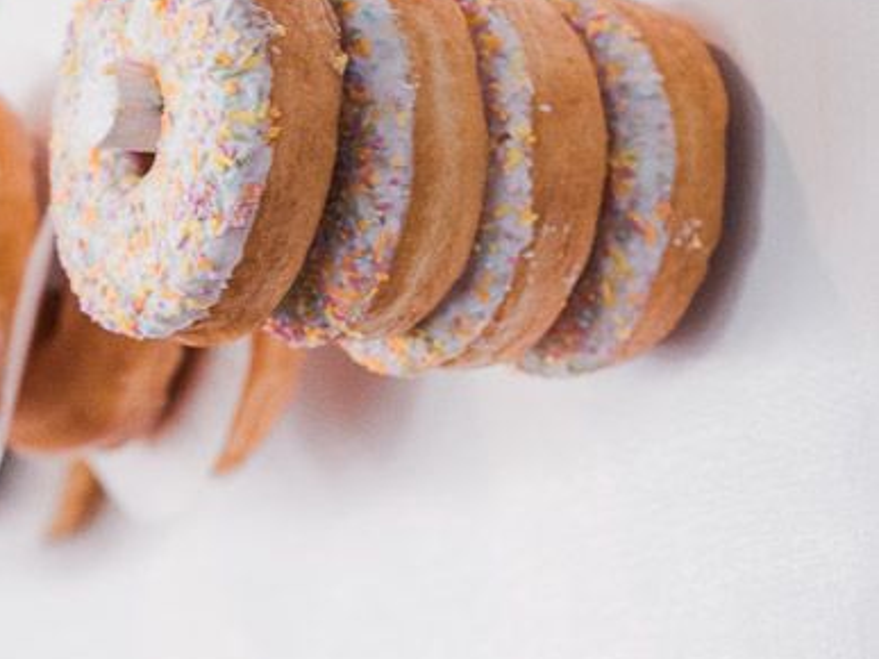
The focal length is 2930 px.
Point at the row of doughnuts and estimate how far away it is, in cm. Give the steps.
Position in the image: (382, 157)
Edge pixels: (55, 112), (718, 198)
Span in pixels = √((718 - 55)² + (198 - 112)²) = 669 px
Physical span ≈ 14.3 cm
Distance from the camera = focal length · physical span / span in pixels = 2930 · 14.3 / 669 = 62.6 cm
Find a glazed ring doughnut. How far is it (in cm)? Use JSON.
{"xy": [212, 130], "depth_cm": 59.6}
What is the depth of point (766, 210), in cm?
65.7
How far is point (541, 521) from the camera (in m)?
0.707
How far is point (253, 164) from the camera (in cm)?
59.3
